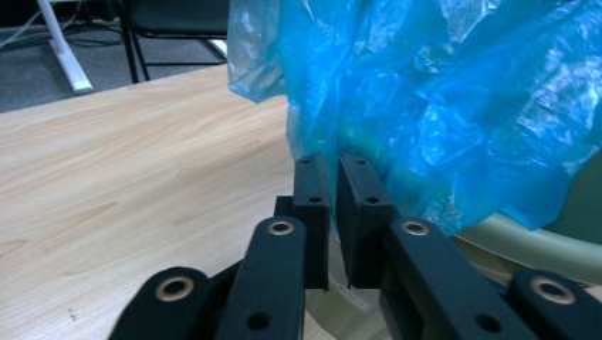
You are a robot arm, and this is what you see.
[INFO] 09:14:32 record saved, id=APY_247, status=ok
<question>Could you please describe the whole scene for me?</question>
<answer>A black two-fingered gripper reaches toward a crumpled, translucent blue plastic bag above a light wood-look surface. A pale, curved-edged object sits beneath and beside the bag. In the background there are dark chair parts, a white leg and some cables on a grey floor.</answer>
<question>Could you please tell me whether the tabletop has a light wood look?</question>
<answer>Yes, the tabletop has a light wood look.</answer>
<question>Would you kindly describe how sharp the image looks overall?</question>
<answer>Somewhat soft and grainy.</answer>
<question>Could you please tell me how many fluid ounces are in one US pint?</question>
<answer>16 US fluid ounces</answer>
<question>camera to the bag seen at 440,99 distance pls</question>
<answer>10.8 cm</answer>
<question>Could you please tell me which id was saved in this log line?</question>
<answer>APY_247</answer>
